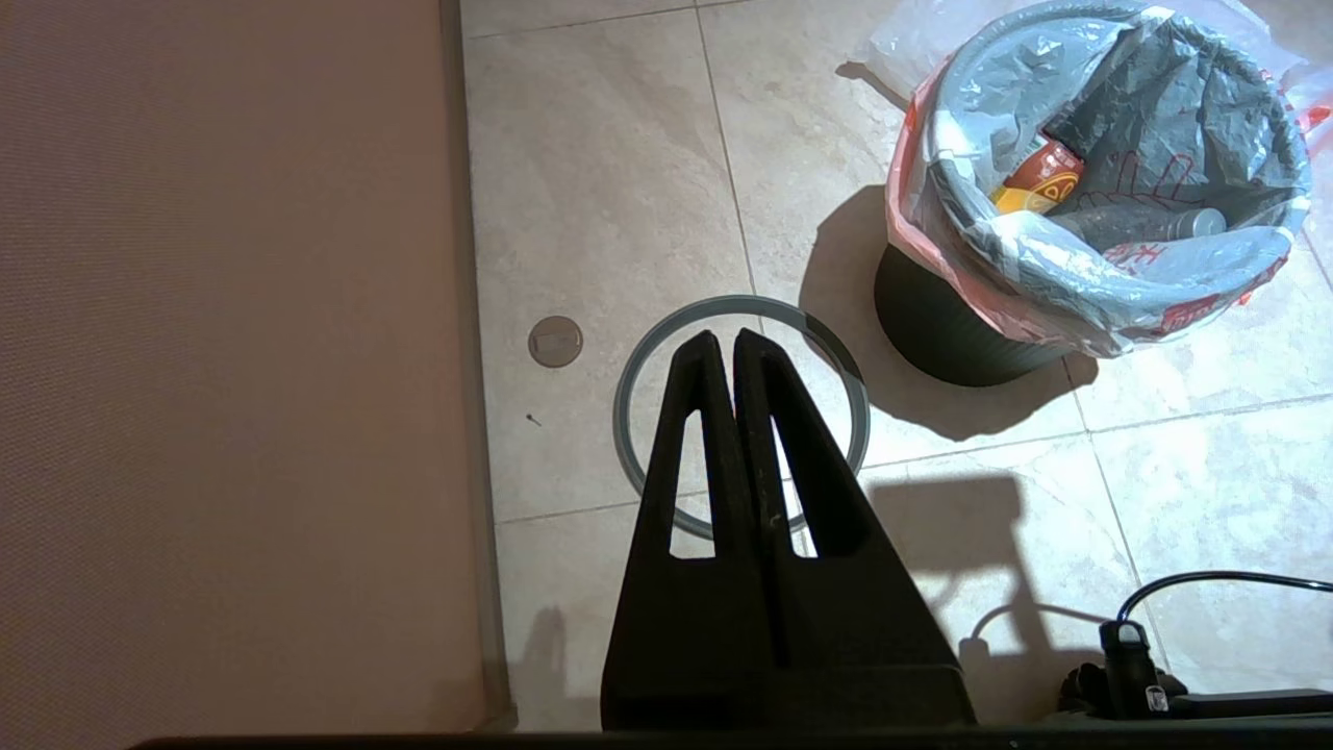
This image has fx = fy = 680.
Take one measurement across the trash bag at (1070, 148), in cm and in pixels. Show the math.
Actual size: about 24.9 cm
Edges: (956, 52), (1244, 294)
Apparent size = sqrt((1244 - 956)^2 + (294 - 52)^2) = 376 px
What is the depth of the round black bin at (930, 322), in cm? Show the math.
Actual size: about 16.3 cm
Edges: (874, 289), (1020, 375)
Apparent size = sqrt((1020 - 874)^2 + (375 - 289)^2) = 169 px
Distance = focal length * actual size / apparent size = 680 * 16.3 / 169 = 65.6 cm
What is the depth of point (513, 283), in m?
0.74
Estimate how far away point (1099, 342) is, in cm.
43.4
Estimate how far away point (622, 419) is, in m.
0.69
